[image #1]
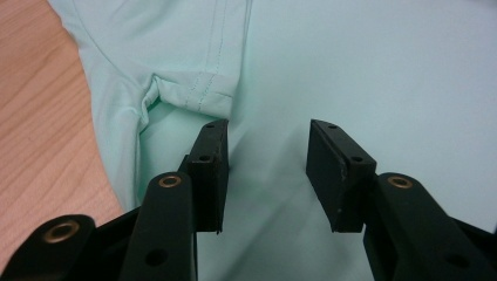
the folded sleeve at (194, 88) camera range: 106 millimetres
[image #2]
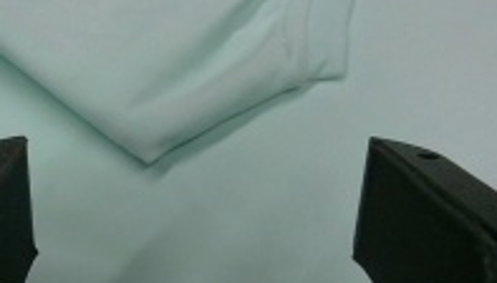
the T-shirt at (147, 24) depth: 166 millimetres
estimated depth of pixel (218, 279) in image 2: 128 millimetres
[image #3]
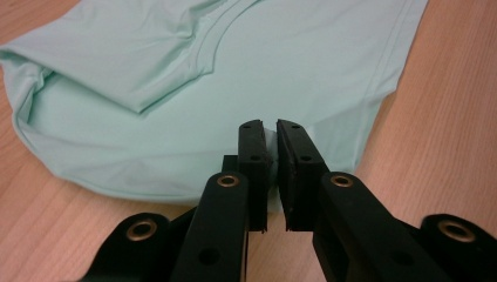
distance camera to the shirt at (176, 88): 188 millimetres
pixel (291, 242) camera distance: 136 millimetres
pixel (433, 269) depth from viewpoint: 47 millimetres
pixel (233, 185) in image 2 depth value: 142 millimetres
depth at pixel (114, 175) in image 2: 138 millimetres
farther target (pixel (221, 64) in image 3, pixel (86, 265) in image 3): Pixel (221, 64) in image 3
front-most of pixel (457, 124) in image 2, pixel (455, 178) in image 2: Pixel (455, 178) in image 2
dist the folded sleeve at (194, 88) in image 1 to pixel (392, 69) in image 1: 102 millimetres
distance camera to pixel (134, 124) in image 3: 173 millimetres
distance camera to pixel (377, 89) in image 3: 184 millimetres
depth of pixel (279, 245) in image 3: 136 millimetres
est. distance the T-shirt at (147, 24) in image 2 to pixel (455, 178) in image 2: 106 millimetres
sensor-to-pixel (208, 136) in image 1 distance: 85 millimetres
